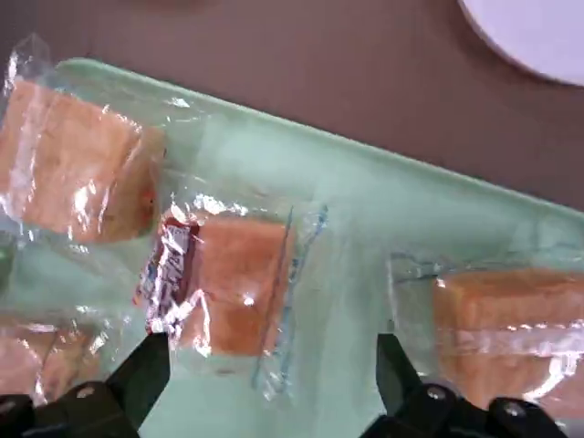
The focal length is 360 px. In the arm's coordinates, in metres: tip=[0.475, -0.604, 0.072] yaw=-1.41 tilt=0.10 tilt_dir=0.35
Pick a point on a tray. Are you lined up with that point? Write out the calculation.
Tray: at (386, 198)
Going straight down, the gripper lands at: (280, 316)
Gap right in the image ≈ 0.064 m
Gap up in the image ≈ 0.066 m
Image right, in the arm's axes = (cos(yaw), sin(yaw)) = (cos(-1.41), sin(-1.41)) = (0.160, -0.987)
Image up, in the arm's axes = (-sin(yaw), cos(yaw)) = (0.987, 0.160)
Move = gap right × image right + gap up × image up = 0.064 × (0.160, -0.987) + 0.066 × (0.987, 0.160) = (0.075, -0.053) m
Target = tip + move = (0.475, -0.604) + (0.075, -0.053) = (0.550, -0.657) m
Distance to move = √(0.075² + (-0.053)²) = 0.092 m
Lined up (within 0.02 m)? 0.092 ≥ 0.02, so no
